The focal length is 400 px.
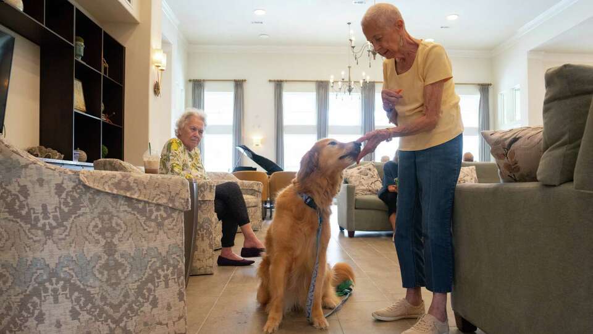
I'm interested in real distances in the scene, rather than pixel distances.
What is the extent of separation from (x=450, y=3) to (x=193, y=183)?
7.37 m

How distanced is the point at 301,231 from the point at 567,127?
1127 mm

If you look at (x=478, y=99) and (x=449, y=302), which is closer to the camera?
(x=449, y=302)

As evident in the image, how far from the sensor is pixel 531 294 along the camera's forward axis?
3.84 feet

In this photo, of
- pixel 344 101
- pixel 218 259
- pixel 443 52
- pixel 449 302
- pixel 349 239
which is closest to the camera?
pixel 443 52

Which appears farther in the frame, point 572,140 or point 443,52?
point 443,52

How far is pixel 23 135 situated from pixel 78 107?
27.3 inches

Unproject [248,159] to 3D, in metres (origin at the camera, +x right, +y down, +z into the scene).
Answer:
(-1.26, -0.20, 10.43)

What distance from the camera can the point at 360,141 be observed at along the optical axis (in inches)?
73.6

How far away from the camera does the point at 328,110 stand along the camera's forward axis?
1072 cm

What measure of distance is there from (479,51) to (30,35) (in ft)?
34.9

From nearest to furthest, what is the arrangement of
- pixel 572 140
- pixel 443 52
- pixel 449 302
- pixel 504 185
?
pixel 572 140, pixel 504 185, pixel 443 52, pixel 449 302

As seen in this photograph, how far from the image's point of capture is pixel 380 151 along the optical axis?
11070 millimetres

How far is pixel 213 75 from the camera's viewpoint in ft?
34.8

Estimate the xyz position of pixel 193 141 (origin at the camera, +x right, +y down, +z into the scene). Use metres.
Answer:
(-0.80, -0.20, 3.13)

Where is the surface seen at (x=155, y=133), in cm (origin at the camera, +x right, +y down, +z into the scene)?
(-201, -47, 575)

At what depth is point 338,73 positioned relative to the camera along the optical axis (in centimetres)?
1076

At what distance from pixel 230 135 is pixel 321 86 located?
274 cm

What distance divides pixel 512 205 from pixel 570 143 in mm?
261

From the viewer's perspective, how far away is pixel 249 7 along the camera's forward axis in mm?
8180

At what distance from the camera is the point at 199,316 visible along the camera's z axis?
77.4 inches

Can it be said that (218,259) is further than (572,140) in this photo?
Yes

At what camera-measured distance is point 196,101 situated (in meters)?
10.5
